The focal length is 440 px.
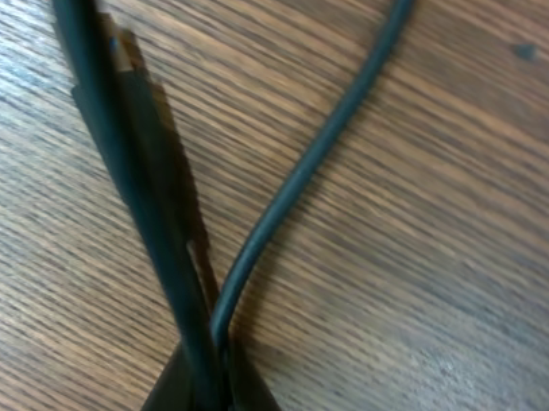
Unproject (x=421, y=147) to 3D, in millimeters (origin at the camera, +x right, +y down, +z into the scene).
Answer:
(30, -12, 96)

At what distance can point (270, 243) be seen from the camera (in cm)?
9.7

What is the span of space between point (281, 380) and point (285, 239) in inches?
1.28

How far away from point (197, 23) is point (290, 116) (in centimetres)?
2.8

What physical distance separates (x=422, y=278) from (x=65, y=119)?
0.280 ft

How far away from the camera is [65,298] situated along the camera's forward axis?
9.6 cm

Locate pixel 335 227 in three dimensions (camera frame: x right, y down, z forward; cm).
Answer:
(1.3, 0.5, 9.7)

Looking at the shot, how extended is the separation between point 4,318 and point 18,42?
64 mm

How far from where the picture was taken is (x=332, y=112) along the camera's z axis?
0.094 m

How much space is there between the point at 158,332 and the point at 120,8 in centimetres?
7.2

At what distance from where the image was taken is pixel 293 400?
0.101 metres

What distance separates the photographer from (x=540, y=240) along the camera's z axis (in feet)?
0.327

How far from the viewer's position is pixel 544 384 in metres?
0.103

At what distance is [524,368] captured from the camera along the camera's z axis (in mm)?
103

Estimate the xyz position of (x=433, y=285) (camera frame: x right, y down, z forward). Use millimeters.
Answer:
(34, 17, 100)

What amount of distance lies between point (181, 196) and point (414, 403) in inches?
2.73

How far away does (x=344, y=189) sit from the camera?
96 millimetres

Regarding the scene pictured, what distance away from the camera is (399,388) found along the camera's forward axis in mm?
102
